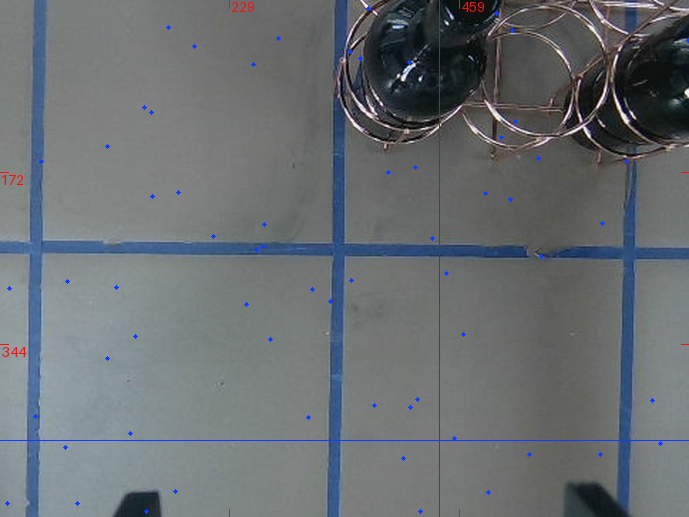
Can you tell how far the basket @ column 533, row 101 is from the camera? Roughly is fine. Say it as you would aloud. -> Five hundred forty millimetres.
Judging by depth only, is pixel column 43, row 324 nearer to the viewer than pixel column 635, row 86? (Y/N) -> N.
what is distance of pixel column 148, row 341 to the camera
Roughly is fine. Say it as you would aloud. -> Five hundred twenty-seven millimetres.
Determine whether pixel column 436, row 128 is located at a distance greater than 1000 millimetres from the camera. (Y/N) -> N.
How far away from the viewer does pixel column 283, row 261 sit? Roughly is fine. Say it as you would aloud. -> Five hundred thirty-three millimetres.
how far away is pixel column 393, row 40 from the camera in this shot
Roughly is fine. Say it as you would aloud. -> Three hundred sixty-one millimetres.
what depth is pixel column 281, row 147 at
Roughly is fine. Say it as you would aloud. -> Five hundred thirty-one millimetres.
